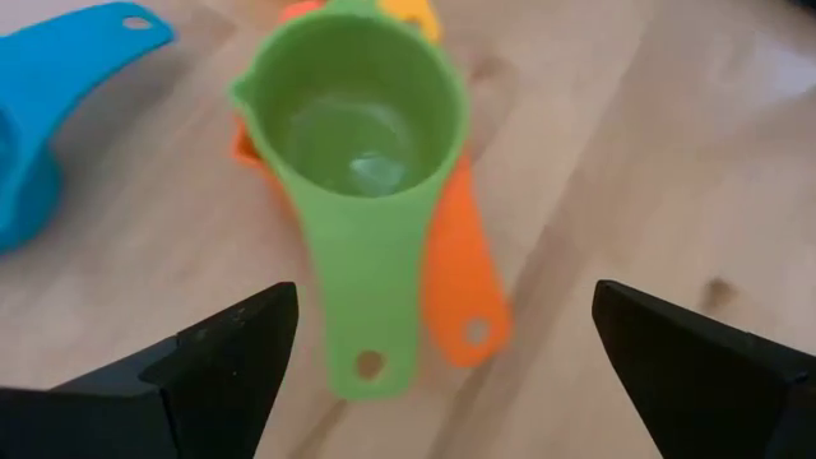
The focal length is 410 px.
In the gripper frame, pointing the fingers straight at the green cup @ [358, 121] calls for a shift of 3.5cm to the left and 3.9cm up.
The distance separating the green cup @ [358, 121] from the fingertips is 11.4cm.
